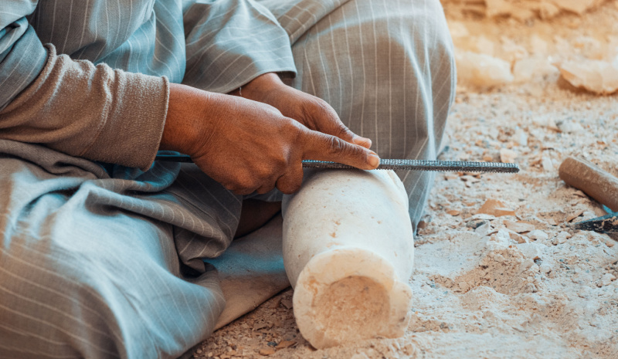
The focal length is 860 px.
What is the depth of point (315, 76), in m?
1.086
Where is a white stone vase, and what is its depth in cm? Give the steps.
Location: (349, 255)
Edge pixels: (346, 170), (351, 340)
Size in the image = sqrt((351 - 346)^2 + (340 - 170)^2) = 170 px
Actual size: about 16.5 cm
Depth = focal length * actual size / size in the image = 860 * 16.5 / 170 = 83.5 cm
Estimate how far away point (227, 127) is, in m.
0.882
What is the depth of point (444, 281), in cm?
96.3
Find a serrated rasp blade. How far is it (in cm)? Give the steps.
Location: (392, 164)
Edge pixels: (157, 157), (516, 167)
Size in the image = sqrt((516 - 157)^2 + (167 - 157)^2) = 359 px
Actual size: about 39.4 cm
Depth = focal length * actual size / size in the image = 860 * 39.4 / 359 = 94.4 cm
